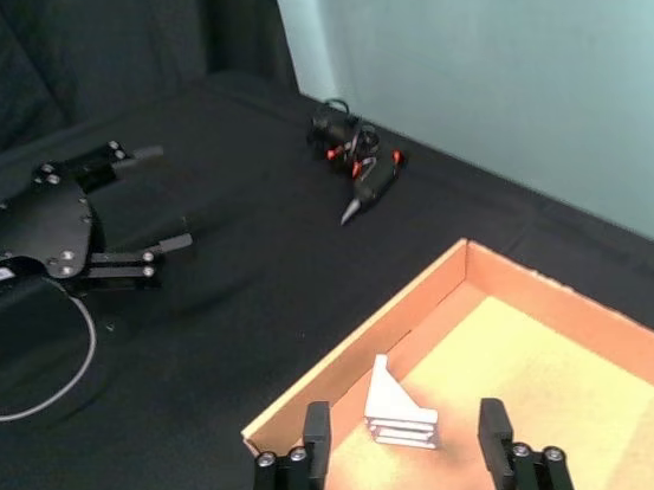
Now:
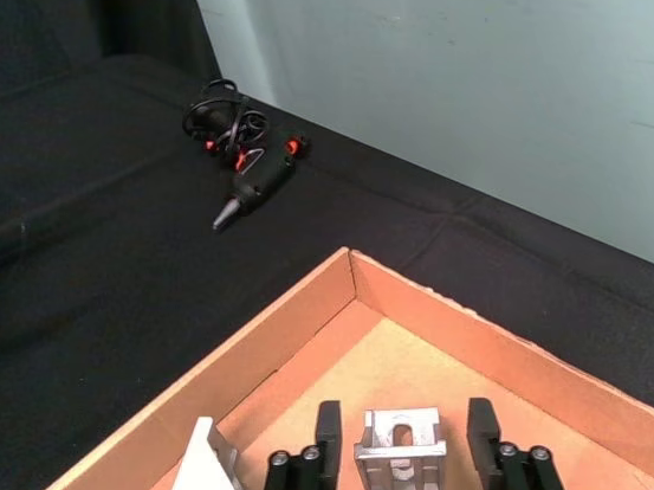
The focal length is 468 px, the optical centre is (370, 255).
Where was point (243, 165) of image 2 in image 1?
[359, 171]
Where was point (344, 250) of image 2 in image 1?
[463, 240]
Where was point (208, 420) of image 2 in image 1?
[384, 356]
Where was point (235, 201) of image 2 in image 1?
[357, 201]
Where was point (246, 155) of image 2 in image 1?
[361, 164]
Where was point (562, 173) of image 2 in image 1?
[616, 182]
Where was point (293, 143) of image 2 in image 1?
[396, 154]
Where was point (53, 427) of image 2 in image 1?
[247, 366]
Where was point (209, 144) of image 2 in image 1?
[330, 154]
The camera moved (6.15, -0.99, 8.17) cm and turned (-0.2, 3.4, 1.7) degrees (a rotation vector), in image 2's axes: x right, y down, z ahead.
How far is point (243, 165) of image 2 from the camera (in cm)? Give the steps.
Same point in image 1: (359, 171)
Lens distortion: small
Corrected for the turn = (359, 171) rotated by (0.2, -3.4, -1.7) degrees = (329, 170)
Parallax in x = 329 − 243 = 86 px
Pixels from centre = 329 − 370 = -41 px
Depth = (focal length × move right − pixels from centre × move ahead) ÷ parallax = (468 × 6.15 − (-41) × 8.17) ÷ 86 = (2878.2 − (-334.97)) ÷ 86 = 3213.17 ÷ 86 = 37.4 cm
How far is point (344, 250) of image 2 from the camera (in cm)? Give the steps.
Same point in image 1: (463, 240)
Lens distortion: small
Corrected for the turn = (463, 240) rotated by (0.2, -3.4, -1.7) degrees = (434, 236)
Parallax in x = 434 − 344 = 90 px
Pixels from centre = 434 − 370 = 64 px
Depth = (focal length × move right − pixels from centre × move ahead) ÷ parallax = (468 × 6.15 − 64 × 8.17) ÷ 90 = (2878.2 − 522.88) ÷ 90 = 2355.32 ÷ 90 = 26.2 cm
